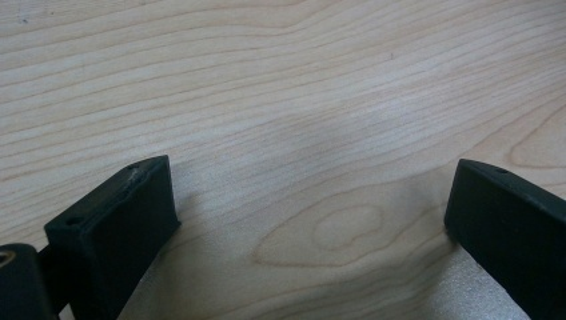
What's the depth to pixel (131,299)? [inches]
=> 3.4
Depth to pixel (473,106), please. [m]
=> 0.116
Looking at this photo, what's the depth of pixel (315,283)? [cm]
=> 8.8
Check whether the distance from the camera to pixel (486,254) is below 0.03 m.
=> No.
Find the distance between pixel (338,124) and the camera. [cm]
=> 11.2
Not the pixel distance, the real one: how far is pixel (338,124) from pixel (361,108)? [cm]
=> 1.2
